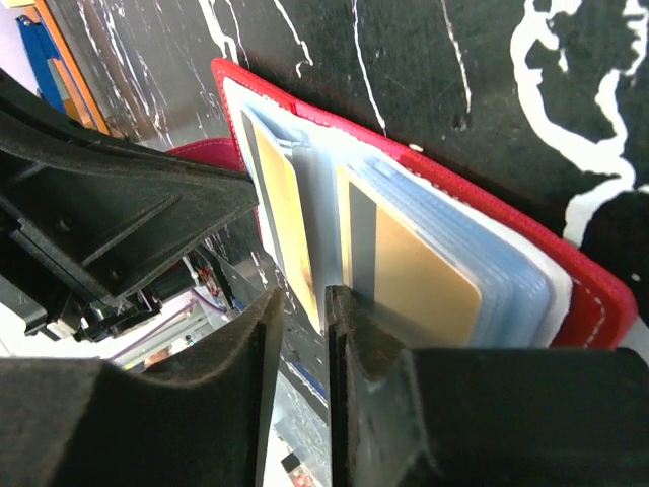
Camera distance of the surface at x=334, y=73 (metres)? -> ~0.109 m.
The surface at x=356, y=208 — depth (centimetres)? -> ~11.1 cm.
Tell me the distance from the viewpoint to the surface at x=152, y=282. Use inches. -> ~18.1 in.
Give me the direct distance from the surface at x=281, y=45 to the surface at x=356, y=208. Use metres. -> ~0.058 m.
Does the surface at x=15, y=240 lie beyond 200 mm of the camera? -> No.
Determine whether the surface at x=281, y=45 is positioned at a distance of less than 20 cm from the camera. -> Yes.
